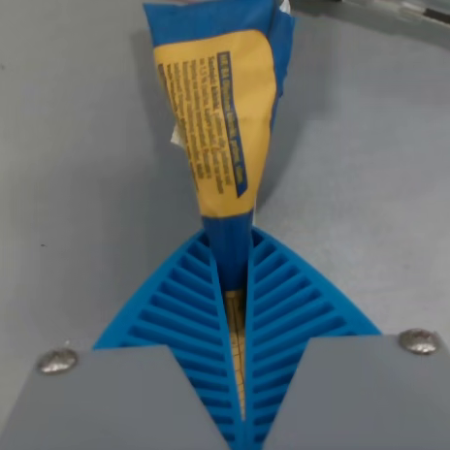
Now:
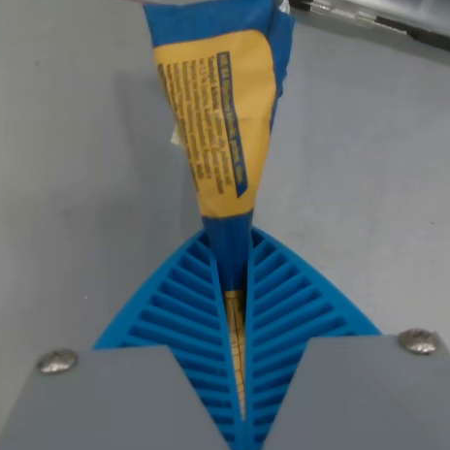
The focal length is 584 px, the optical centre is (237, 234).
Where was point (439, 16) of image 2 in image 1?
out of view
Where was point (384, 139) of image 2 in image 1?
[428, 157]
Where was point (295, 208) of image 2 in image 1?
[318, 237]
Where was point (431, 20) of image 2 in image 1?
out of view
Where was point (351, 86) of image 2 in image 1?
[390, 94]
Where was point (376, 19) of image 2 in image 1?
[425, 13]
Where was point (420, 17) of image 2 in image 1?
out of view
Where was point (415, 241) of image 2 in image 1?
out of view
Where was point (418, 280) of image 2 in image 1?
out of view
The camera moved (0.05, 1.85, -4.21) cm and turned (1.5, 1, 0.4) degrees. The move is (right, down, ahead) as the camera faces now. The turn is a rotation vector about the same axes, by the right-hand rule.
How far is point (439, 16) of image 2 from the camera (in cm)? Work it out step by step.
In image 1: out of view, so can't triangulate
Depth by eye ≈ 21.4 cm
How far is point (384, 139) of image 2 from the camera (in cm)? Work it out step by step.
In image 1: (428, 157)
Lens distortion: small
Corrected for the turn = (428, 157) rotated by (-1.5, -1, -0.4) degrees = (416, 172)
Parallax in y = 172 - 139 = 33 px
Pixels from centre = 172 - 234 = -62 px
Depth = (focal length * move down - pixels from centre * move ahead) / parallax = (584 * 1.85 - (-62) * (-4.21)) / 33 = (1080.4 - 261.02) / 33 = 819.38 / 33 = 24.8 cm
